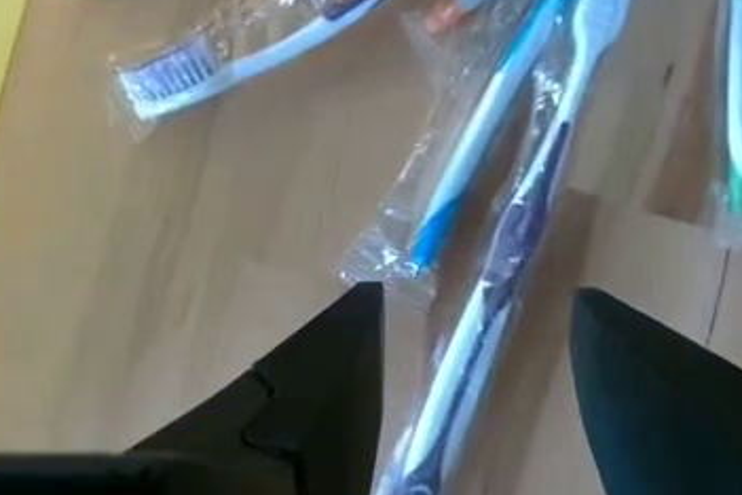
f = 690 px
Scanning the photo from top to bottom, do you reach the purple-and-white toothbrush at column 466, row 383 after the blue toothbrush at column 476, row 138?
Options: no | yes
Answer: yes
Suppose the image is rotated 180 degrees. Which of the blue toothbrush at column 476, row 138 or the purple-and-white toothbrush at column 466, row 383 would end up nearer the bottom edge?
Options: the blue toothbrush | the purple-and-white toothbrush
Answer: the blue toothbrush
